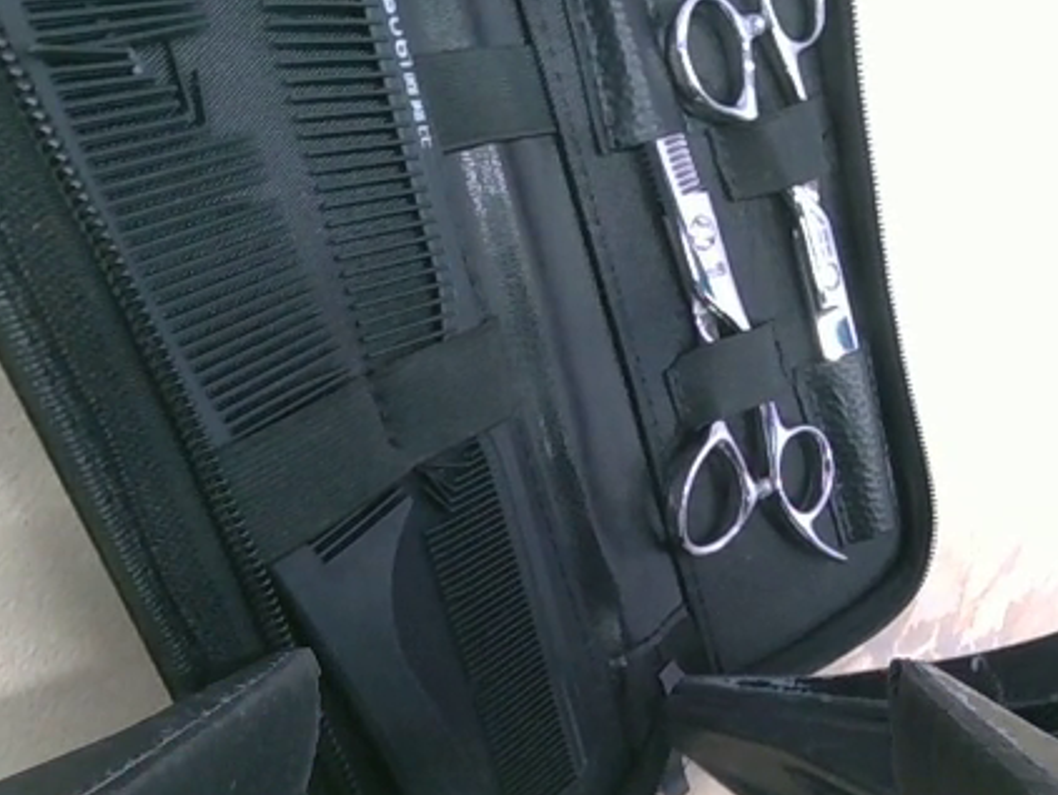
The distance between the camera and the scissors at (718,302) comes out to 23.4cm.
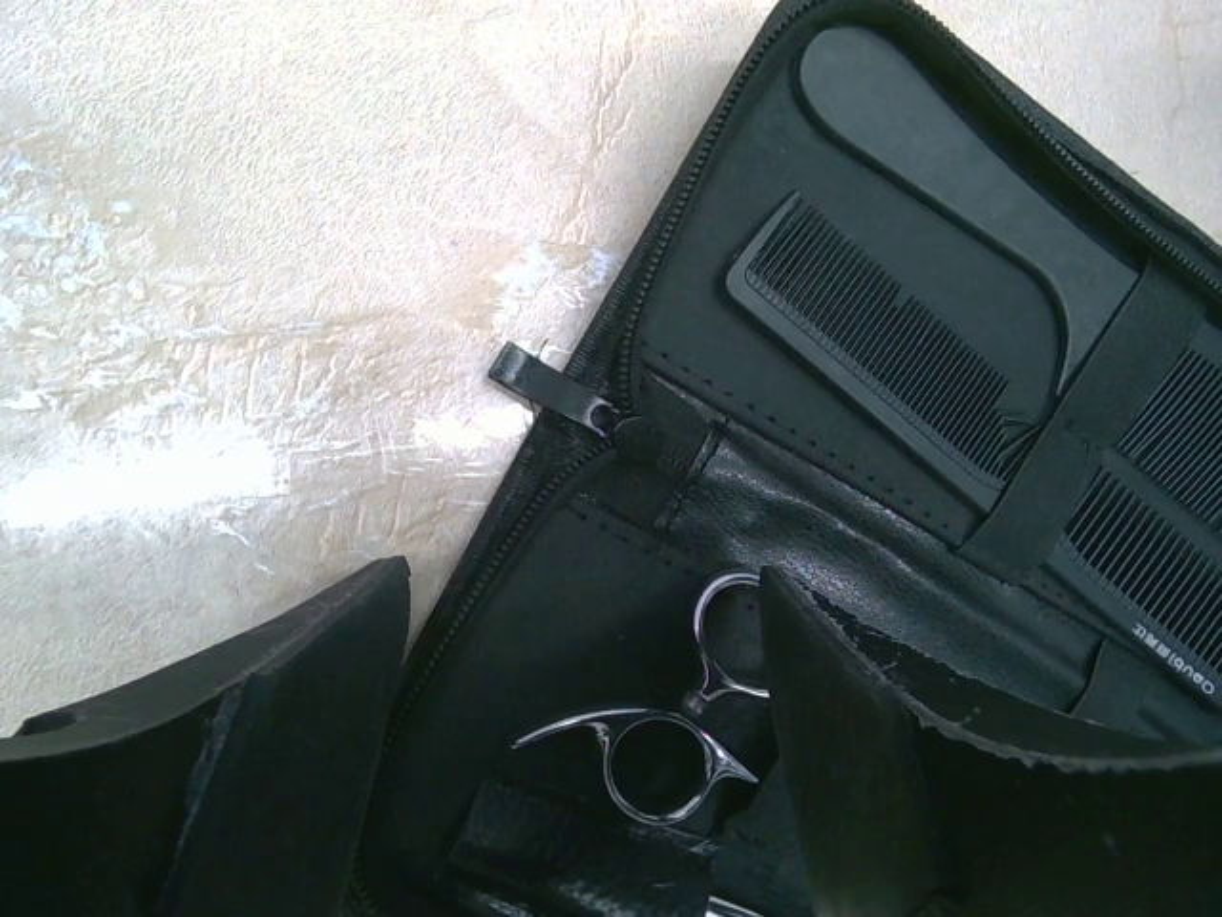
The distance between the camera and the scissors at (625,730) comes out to 15.2cm.
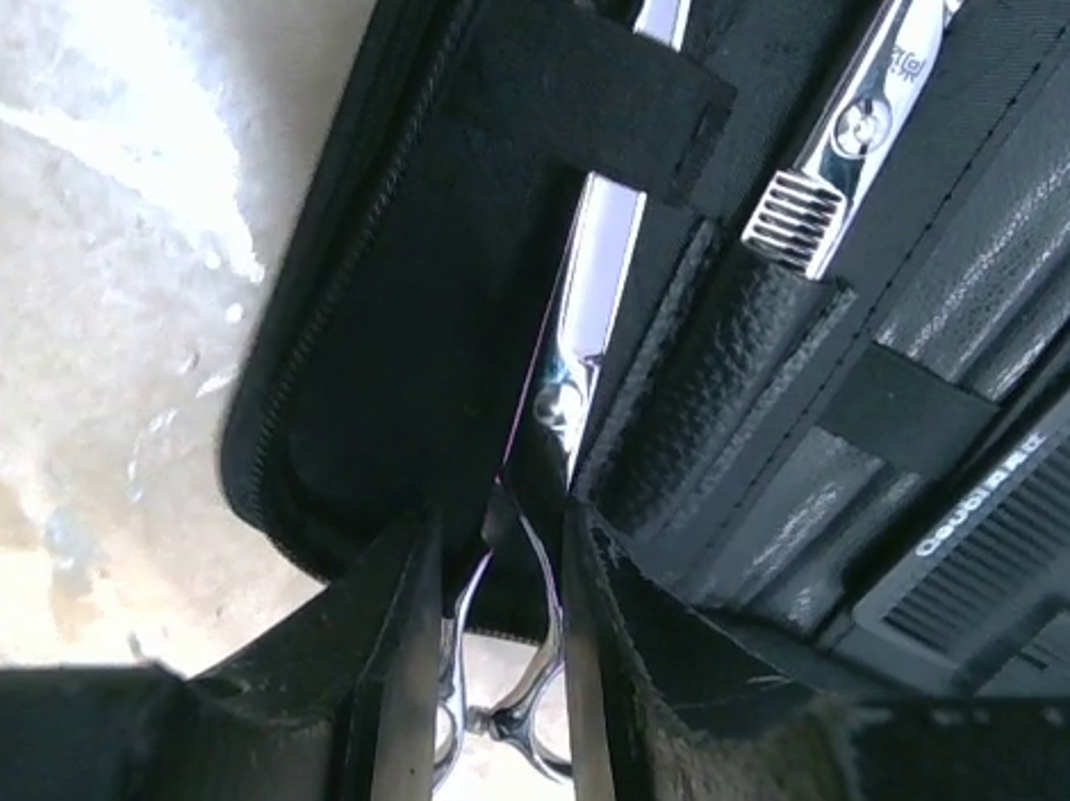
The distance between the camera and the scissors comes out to 13.4cm.
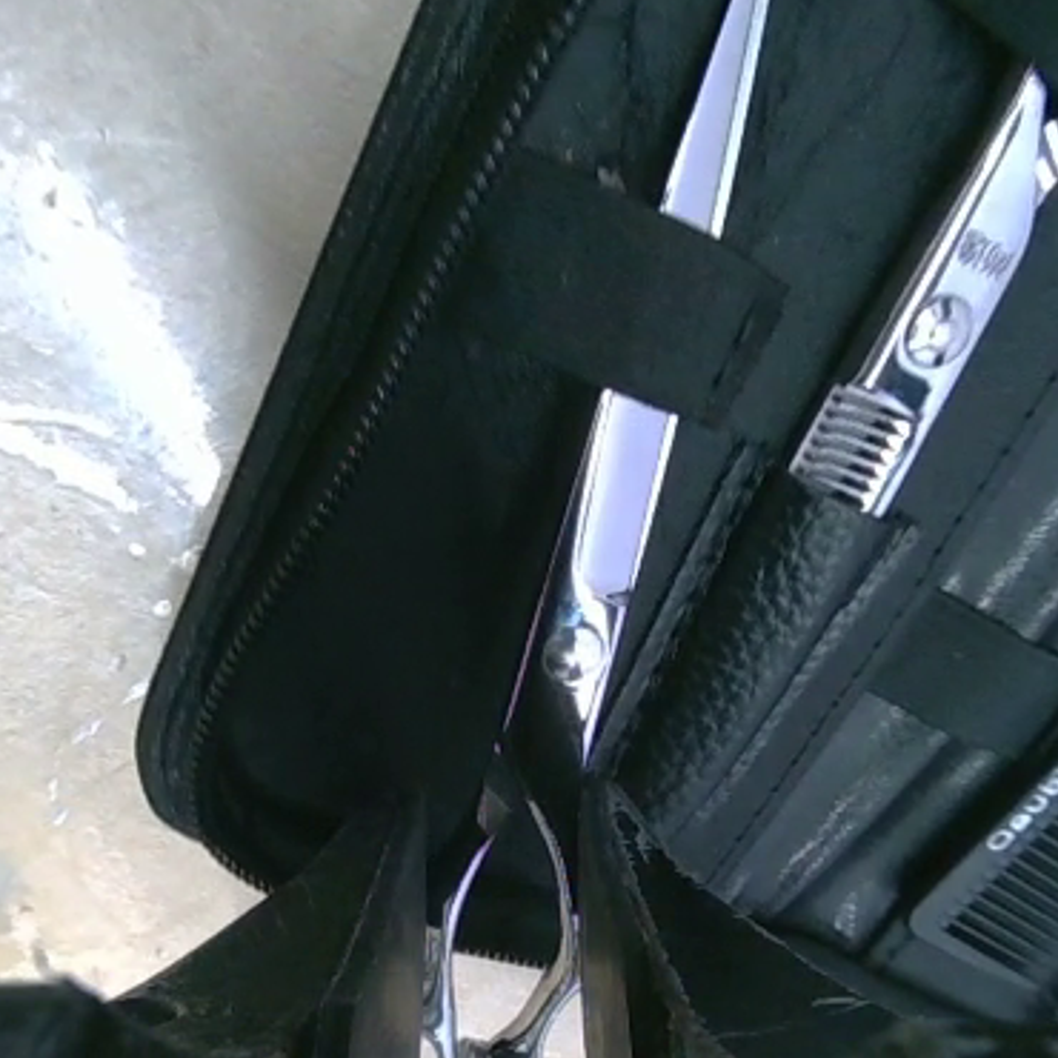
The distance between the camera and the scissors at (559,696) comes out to 14.0cm.
